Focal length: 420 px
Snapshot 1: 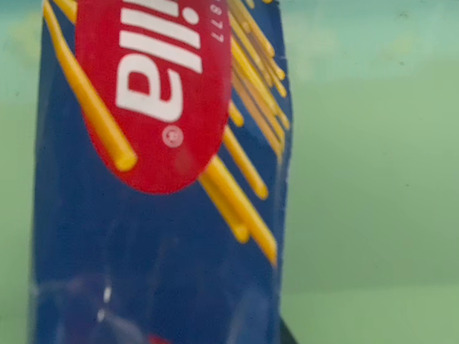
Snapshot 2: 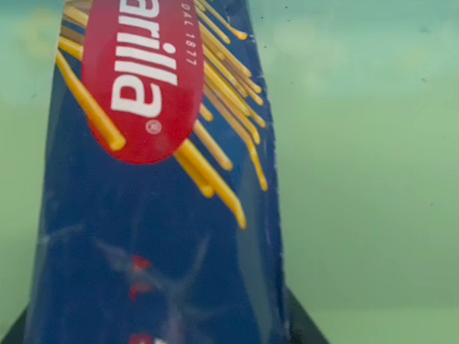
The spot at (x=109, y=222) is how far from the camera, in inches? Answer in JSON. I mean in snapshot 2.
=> {"result_in": 3.1}
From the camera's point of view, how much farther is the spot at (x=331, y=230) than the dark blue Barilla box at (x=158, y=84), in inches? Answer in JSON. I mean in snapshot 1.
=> {"result_in": 2.8}
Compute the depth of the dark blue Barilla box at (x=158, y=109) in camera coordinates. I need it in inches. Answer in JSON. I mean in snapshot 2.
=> {"result_in": 3.7}
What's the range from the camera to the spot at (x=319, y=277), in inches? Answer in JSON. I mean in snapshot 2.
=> {"result_in": 5.3}
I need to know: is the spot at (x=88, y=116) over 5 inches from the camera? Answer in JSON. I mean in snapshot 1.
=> {"result": false}
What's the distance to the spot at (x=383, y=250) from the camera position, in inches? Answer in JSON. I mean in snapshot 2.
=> {"result_in": 5.5}
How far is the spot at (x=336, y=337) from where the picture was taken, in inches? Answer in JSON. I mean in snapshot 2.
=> {"result_in": 5.0}
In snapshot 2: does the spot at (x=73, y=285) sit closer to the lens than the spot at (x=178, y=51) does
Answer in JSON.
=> {"result": true}
